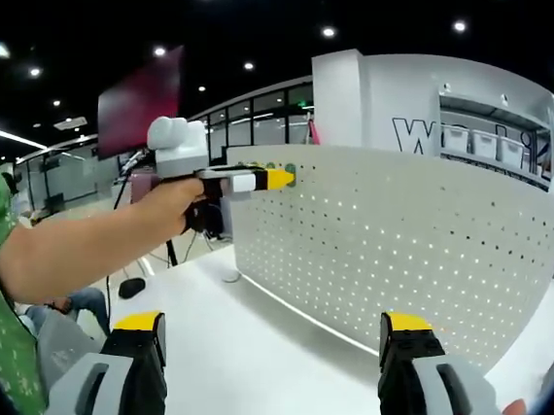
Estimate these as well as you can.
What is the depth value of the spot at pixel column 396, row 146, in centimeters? 219.6cm
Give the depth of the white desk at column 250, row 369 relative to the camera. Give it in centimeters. 28.8cm
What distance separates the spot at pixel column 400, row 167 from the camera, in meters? 0.232m
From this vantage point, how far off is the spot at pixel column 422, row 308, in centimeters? 23.0cm
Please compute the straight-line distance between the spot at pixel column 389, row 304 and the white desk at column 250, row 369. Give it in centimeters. 27.3cm
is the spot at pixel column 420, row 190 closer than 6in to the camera No
